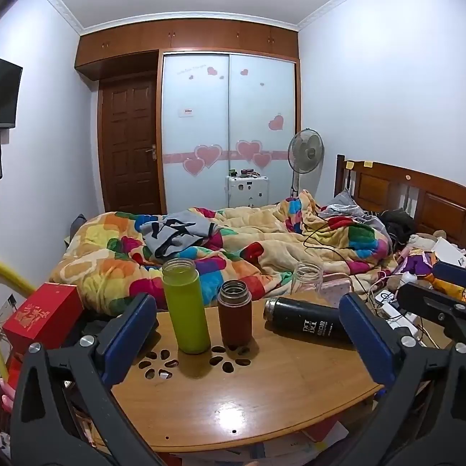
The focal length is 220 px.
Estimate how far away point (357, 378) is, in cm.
29.1
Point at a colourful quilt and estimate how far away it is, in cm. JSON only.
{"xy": [212, 244], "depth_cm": 94.4}
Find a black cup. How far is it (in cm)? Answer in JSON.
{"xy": [305, 320], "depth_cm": 39.1}
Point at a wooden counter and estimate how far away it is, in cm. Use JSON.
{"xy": [248, 402], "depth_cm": 26.8}
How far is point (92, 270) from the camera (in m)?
0.60
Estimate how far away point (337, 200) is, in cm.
167.0
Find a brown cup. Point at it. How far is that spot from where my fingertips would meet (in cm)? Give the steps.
Where the fingertips would meet: at (247, 289), depth ~ 13.1 cm
Brown cup: at (234, 313), depth ~ 35.3 cm
Ahead = object depth - fingertip depth = 35.3 - 13.1 = 22.2 cm
Right of the fingertips ~ -2.2 cm
Down from the fingertips ~ 10.2 cm
Distance = sqrt(ahead**2 + right**2 + down**2) = sqrt(22.2**2 + (-2.2)**2 + 10.2**2) = 24.5 cm
